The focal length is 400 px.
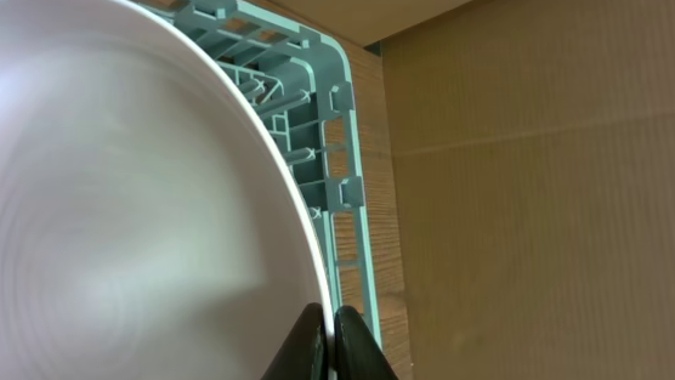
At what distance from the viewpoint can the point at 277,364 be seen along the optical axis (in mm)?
65

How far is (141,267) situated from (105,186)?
0.03 m

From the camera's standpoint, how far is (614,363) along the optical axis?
440 millimetres

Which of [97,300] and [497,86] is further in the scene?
[497,86]

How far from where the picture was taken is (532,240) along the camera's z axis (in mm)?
491

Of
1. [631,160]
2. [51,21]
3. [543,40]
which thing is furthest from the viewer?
[543,40]

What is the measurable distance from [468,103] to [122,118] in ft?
1.65

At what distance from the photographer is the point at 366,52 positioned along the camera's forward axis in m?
0.59

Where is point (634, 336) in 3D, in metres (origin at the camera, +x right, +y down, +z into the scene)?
(0.319, 0.158, 0.429)

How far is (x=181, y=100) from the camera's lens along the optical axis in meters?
0.10

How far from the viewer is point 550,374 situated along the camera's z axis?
0.48 meters

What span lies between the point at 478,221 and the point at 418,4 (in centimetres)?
29.4

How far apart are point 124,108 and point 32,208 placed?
1.68 inches

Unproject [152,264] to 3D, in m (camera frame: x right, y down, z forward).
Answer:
(-0.053, 0.021, 0.112)

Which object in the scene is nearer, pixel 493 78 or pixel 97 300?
pixel 97 300

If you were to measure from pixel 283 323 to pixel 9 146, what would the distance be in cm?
9.6

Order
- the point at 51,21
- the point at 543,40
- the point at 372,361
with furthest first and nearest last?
the point at 543,40
the point at 51,21
the point at 372,361

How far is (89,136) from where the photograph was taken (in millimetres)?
109

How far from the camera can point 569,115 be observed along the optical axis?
18.28 inches

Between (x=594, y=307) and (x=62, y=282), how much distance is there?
513mm

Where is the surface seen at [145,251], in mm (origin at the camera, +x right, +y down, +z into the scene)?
(-55, 18, 112)

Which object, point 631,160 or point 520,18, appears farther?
point 520,18

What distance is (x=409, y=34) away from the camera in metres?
0.59
